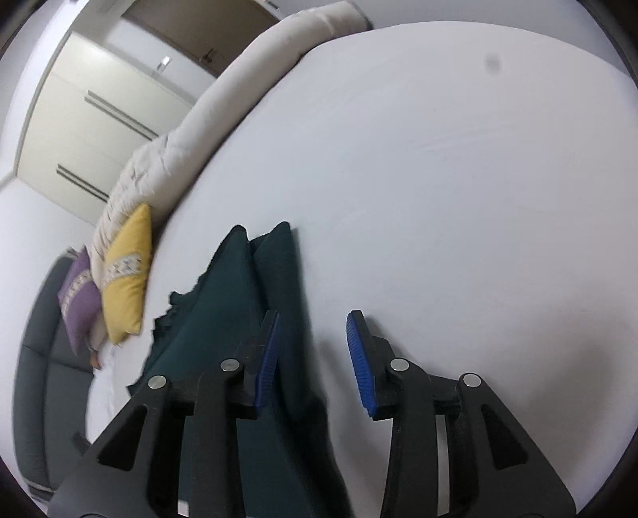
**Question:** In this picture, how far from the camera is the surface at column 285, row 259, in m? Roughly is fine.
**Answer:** around 0.17m

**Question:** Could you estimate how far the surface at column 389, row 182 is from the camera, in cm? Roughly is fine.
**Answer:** around 14cm

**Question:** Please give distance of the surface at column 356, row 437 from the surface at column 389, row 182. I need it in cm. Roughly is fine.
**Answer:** around 14cm

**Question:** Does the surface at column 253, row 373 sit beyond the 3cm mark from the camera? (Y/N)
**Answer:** Y

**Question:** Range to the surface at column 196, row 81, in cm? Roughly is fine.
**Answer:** around 157cm

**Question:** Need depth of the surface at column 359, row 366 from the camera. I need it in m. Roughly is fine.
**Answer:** around 0.08m

